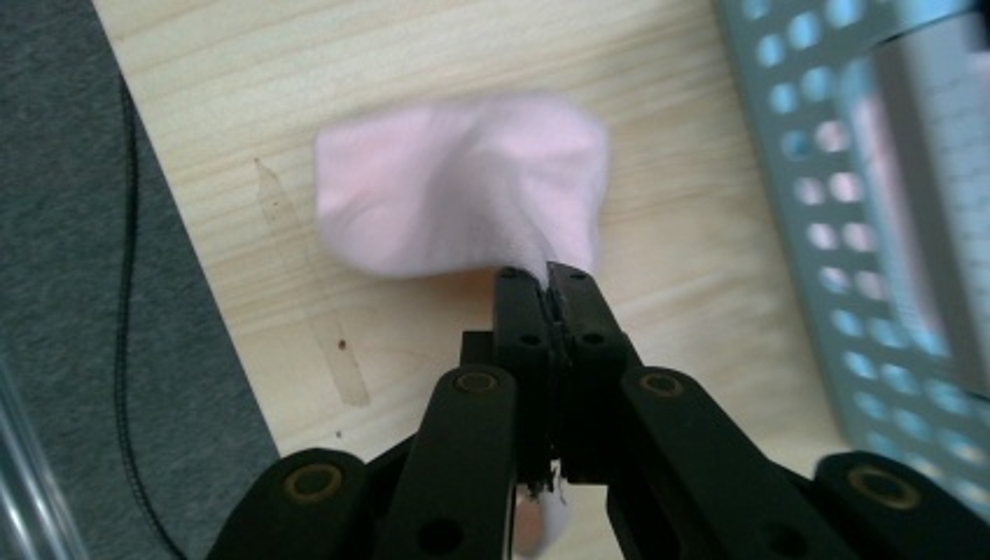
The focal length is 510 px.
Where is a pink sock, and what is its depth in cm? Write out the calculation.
Location: (461, 199)
Edges: (316, 190), (603, 190)
Span in the image = 603 - 316 = 287 px
Actual span ≈ 9.4 cm
Depth = focal length * actual span / span in the image = 510 * 9.4 / 287 = 16.7 cm
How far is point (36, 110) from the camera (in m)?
0.734
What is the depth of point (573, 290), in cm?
10.6
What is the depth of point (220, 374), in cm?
78.6
